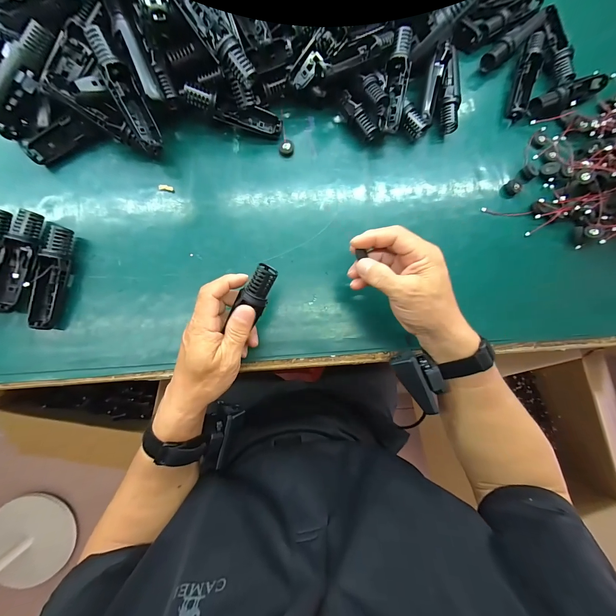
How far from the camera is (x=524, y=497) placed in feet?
0.905

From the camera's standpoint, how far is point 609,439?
0.849 m

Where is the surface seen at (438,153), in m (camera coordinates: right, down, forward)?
(0.192, -0.228, 0.409)

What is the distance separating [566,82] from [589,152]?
0.105 m

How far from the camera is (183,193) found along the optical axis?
373mm

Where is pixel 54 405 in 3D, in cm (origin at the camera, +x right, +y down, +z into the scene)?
(-73.6, 28.3, 80.7)

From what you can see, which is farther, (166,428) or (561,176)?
(561,176)

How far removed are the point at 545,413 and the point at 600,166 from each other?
3.150ft

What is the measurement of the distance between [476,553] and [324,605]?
127 millimetres

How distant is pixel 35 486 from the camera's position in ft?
4.253

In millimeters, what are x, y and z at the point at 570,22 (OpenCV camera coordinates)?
(695, -756, 736)

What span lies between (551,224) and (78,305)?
0.642m

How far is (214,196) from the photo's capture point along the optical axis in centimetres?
37.4

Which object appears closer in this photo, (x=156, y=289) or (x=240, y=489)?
(x=240, y=489)

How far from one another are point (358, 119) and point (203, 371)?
0.373 m

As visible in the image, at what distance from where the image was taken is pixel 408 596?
0.587 ft

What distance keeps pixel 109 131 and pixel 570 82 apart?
0.624m

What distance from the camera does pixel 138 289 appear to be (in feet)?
1.167

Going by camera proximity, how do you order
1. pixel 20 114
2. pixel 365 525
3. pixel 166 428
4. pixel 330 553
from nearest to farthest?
pixel 330 553 < pixel 365 525 < pixel 166 428 < pixel 20 114

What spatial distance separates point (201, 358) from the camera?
10.43 inches

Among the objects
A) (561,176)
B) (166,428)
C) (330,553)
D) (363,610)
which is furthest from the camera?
(561,176)

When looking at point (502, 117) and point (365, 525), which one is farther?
point (502, 117)

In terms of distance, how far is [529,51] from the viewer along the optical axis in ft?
1.296
